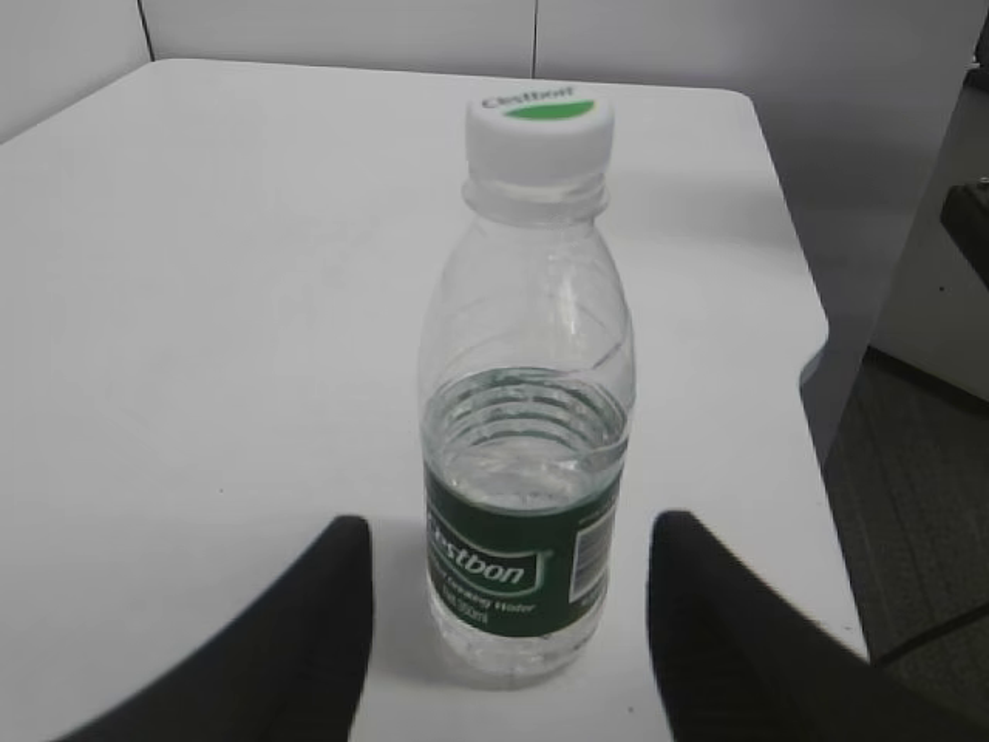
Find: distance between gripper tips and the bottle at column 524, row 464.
~7.0 centimeters

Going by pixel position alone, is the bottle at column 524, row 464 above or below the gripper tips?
above

